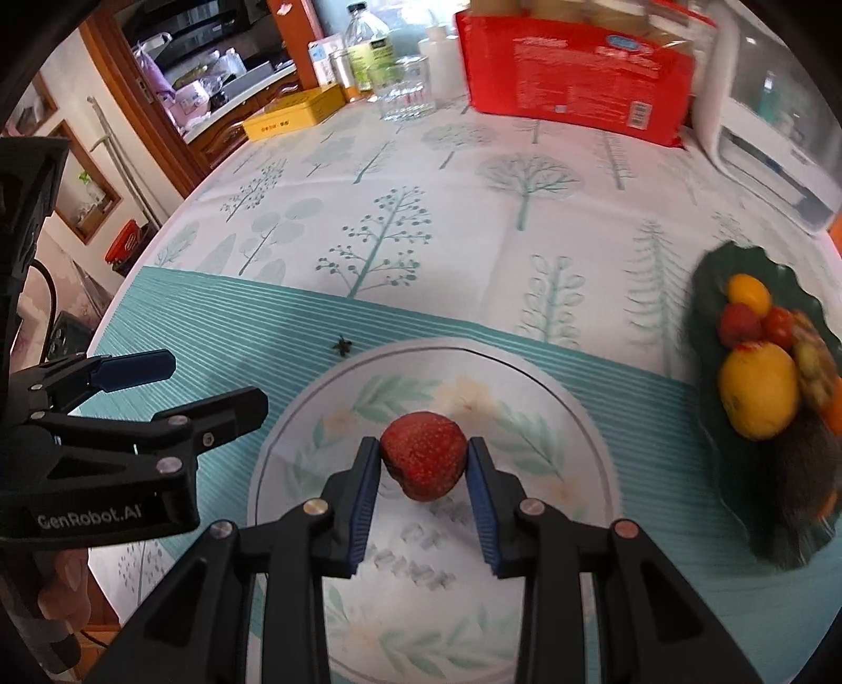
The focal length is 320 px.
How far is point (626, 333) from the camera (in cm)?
16.5
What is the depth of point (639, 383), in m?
0.15
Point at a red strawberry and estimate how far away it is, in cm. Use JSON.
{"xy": [422, 447], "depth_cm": 10.8}
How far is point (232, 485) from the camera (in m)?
0.17
